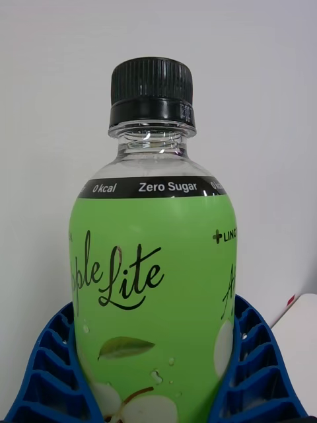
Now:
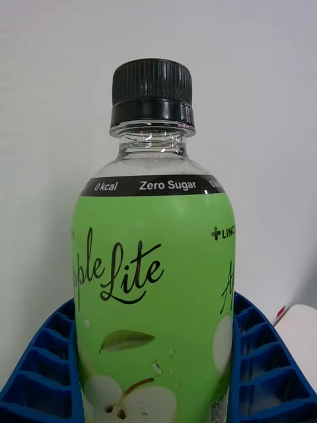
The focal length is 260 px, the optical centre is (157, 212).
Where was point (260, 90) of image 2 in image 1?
[250, 131]
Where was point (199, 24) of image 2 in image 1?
[200, 97]
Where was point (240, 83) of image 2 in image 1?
[233, 129]
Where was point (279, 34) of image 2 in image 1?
[262, 87]
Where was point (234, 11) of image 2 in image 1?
[225, 82]
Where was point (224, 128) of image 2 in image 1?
[223, 163]
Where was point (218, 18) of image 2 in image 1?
[214, 89]
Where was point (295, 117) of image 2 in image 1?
[282, 143]
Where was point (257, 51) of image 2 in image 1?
[245, 103]
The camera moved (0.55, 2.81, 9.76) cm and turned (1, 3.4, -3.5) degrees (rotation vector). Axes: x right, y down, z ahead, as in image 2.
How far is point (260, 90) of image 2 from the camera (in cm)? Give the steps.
Same point in image 1: (250, 131)
Lens distortion: small
Corrected for the turn = (250, 131) rotated by (-1, -3.4, 3.5) degrees = (237, 143)
Disparity in y = 143 − 90 = 53 px
Pixels from centre = 143 − 212 = -69 px
Depth = (focal length × move down − pixels from centre × move ahead) ÷ disparity = (260 × 2.81 − (-69) × 9.76) ÷ 53 = (730.6 − (-673.44)) ÷ 53 = 1404.04 ÷ 53 = 26.5 cm
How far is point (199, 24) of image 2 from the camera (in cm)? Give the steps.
Same point in image 1: (200, 97)
Lens distortion: small
Corrected for the turn = (200, 97) rotated by (-1, -3.4, 3.5) degrees = (191, 106)
Disparity in y = 106 − 24 = 82 px
Pixels from centre = 106 − 212 = -106 px
Depth = (focal length × move down − pixels from centre × move ahead) ÷ disparity = (260 × 2.81 − (-106) × 9.76) ÷ 82 = (730.6 − (-1034.56)) ÷ 82 = 1765.16 ÷ 82 = 21.5 cm
